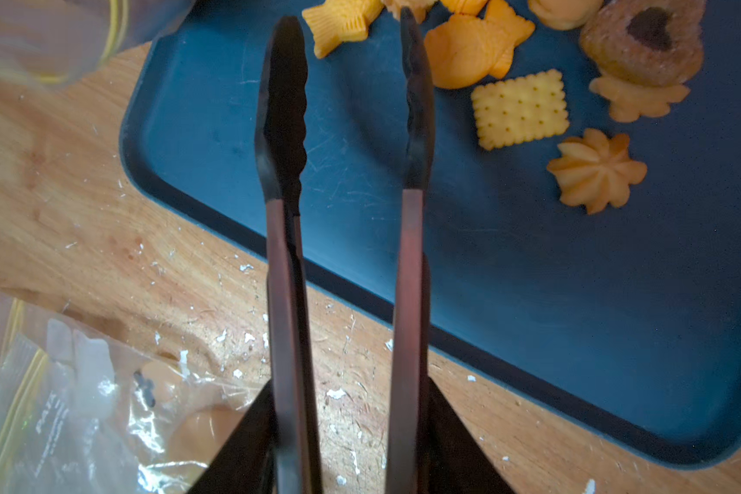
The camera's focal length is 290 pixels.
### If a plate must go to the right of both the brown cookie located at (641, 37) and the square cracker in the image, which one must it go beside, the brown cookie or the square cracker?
the brown cookie

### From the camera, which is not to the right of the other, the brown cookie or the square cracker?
the square cracker

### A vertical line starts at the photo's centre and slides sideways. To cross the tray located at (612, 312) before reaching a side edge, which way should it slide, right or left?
right

